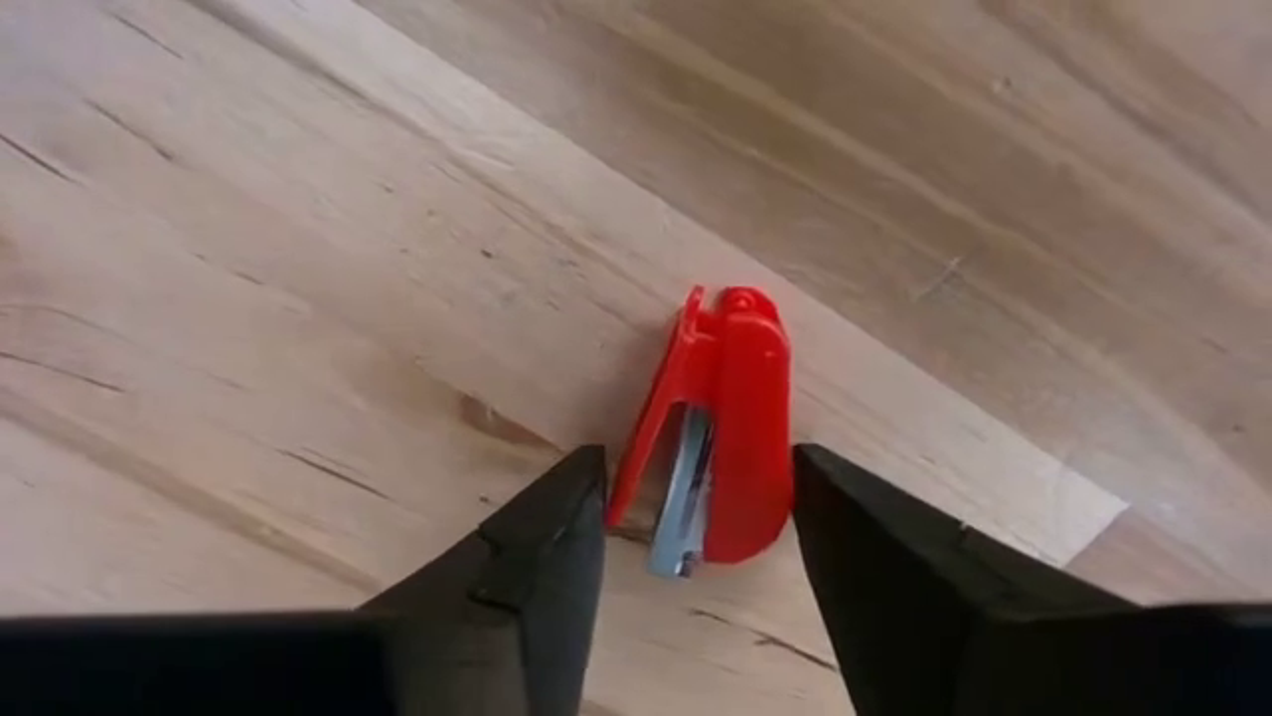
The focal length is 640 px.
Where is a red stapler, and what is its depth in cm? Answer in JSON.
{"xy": [726, 360], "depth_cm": 9.6}
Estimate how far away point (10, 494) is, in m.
0.12
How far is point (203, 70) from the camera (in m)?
0.09
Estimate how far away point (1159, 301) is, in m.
0.10
